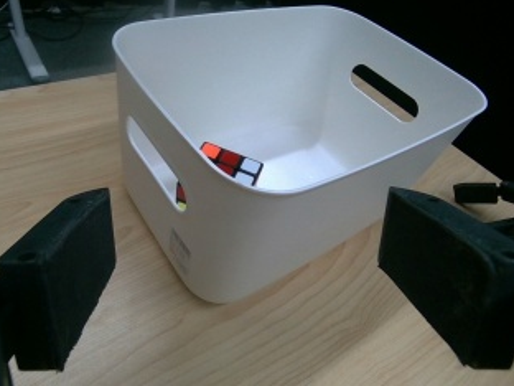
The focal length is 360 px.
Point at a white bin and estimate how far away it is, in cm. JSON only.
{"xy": [234, 80], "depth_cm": 35.0}
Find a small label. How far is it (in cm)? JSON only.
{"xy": [177, 246], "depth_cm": 25.4}
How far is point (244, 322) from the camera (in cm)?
27.8
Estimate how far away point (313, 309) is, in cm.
29.6
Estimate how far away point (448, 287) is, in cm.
7.3
